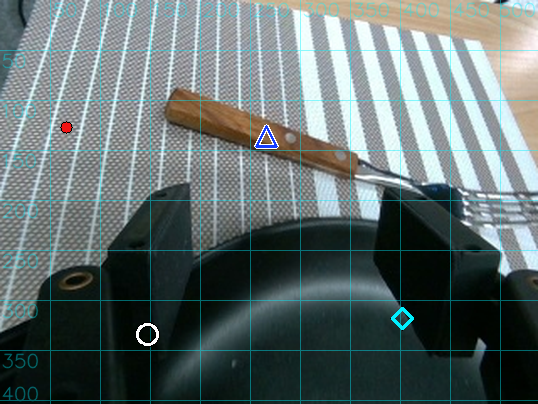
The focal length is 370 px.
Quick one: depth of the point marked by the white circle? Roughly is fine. 74 millimetres
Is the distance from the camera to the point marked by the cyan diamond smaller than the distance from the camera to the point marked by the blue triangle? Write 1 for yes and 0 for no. 1
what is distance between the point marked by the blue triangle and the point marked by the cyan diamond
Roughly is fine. 101 millimetres
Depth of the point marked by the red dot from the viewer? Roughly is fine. 167 millimetres
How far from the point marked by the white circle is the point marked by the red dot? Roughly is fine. 132 millimetres
